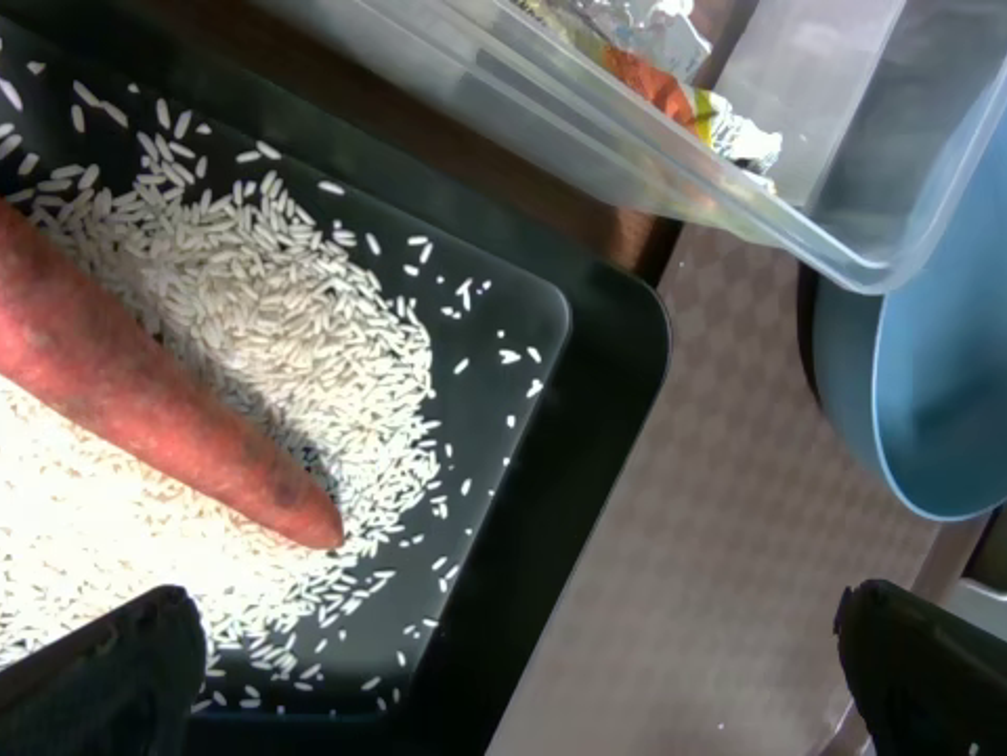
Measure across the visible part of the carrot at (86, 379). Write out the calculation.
Real size ≈ 2.4 cm
Opposite edges: (60, 412), (133, 322)
Apparent size = √((133 − 60)² + (412 − 322)²) = 116 px
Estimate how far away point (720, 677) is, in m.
0.333
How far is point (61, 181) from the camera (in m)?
0.152
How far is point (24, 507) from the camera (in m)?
0.167
